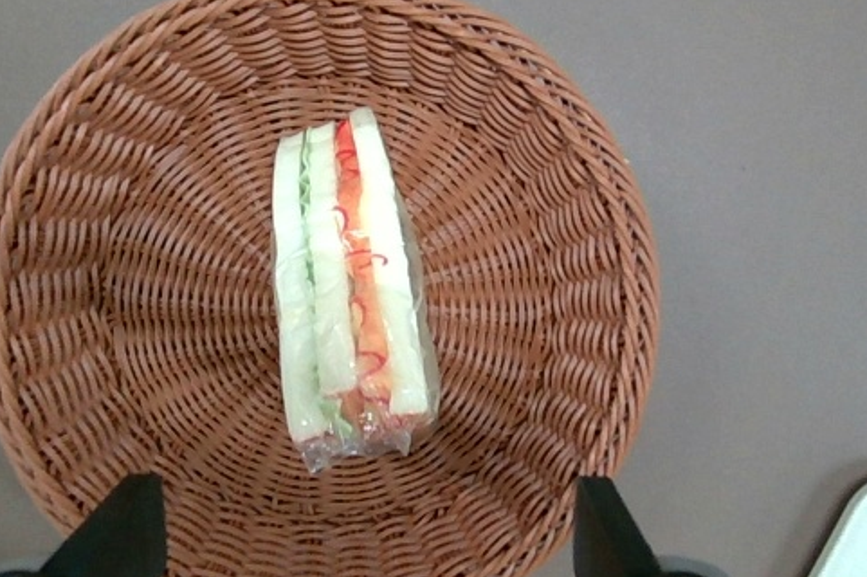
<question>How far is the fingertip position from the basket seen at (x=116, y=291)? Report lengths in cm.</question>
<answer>It measures 22.3 cm.</answer>
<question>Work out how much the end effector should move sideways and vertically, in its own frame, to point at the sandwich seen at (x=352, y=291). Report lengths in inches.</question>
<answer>Go 0.6 in left and 1.0 in up.</answer>
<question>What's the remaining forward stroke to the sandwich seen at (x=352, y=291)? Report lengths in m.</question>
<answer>Around 0.099 m forward.</answer>
